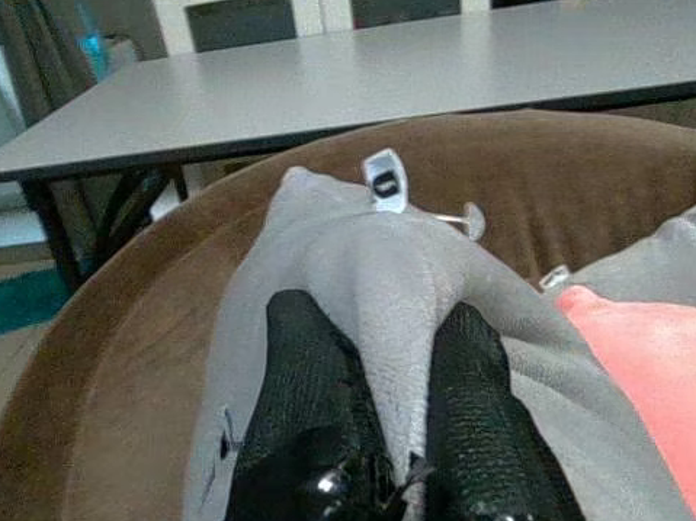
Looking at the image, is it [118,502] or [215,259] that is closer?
[118,502]

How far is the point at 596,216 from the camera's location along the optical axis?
0.585m

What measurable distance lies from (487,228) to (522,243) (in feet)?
0.122

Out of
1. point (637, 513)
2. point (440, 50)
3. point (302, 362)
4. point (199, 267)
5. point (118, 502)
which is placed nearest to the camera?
point (302, 362)

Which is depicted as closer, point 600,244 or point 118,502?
point 118,502

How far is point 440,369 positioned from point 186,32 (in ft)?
4.531

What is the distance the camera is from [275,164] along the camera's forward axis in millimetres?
618

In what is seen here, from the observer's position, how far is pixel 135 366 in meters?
0.468

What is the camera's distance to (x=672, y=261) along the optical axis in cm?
49.4

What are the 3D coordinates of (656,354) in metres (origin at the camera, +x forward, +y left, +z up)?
(0.364, -0.188, -0.058)

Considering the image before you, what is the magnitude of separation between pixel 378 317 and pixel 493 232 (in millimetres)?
539

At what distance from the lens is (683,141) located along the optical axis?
593mm

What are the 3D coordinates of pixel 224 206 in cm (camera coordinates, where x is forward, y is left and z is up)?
(57.6, 12.1, 5.2)

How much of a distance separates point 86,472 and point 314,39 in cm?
95.5

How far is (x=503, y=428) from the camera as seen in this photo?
61 mm

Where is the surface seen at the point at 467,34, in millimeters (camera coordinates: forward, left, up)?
(1008, -203, 385)

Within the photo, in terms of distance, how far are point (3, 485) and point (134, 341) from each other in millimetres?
135

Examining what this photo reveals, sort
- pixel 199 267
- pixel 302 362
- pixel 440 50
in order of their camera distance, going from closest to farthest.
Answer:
pixel 302 362 < pixel 199 267 < pixel 440 50

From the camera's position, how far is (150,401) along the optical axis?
463 millimetres

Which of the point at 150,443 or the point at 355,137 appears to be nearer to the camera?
the point at 150,443

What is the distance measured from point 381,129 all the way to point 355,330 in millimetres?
594

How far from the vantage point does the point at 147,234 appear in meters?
0.572

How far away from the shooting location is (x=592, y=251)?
584mm
